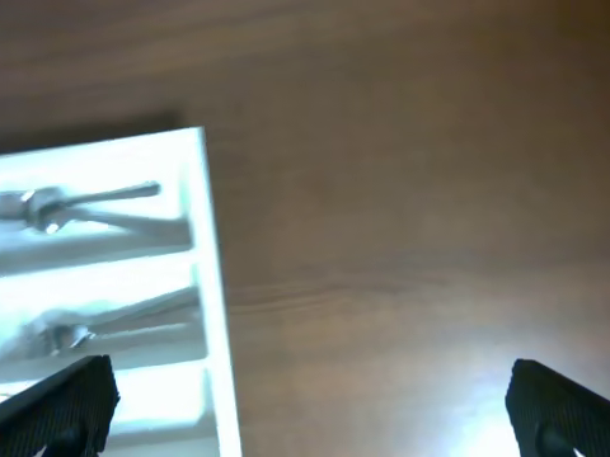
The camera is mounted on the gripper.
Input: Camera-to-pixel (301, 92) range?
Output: 43.4 centimetres
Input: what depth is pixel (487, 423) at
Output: 41.6 centimetres
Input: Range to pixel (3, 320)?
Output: 43.5 centimetres
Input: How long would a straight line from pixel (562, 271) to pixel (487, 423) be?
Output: 17.3 centimetres
